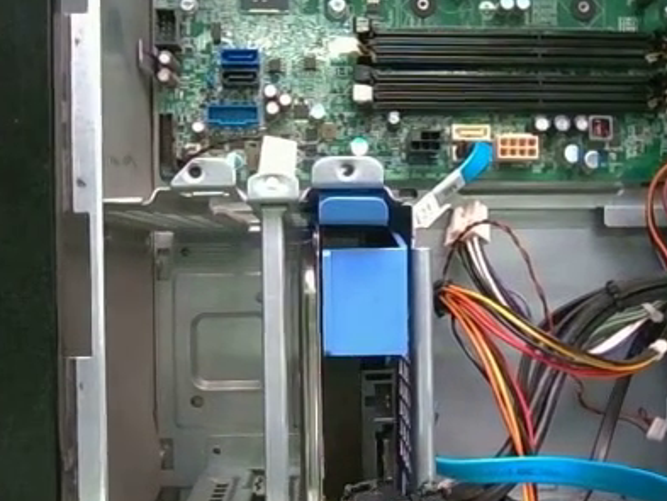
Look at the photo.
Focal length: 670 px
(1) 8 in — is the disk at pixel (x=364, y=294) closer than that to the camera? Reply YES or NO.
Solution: YES
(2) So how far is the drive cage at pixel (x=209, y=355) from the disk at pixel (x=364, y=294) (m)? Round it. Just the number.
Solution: 0.17
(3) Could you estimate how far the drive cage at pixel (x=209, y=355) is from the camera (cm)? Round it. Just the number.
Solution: 32
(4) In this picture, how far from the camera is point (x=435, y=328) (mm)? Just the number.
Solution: 314
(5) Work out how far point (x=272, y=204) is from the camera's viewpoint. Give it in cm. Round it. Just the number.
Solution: 17
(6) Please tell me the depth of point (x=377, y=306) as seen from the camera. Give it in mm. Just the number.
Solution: 165
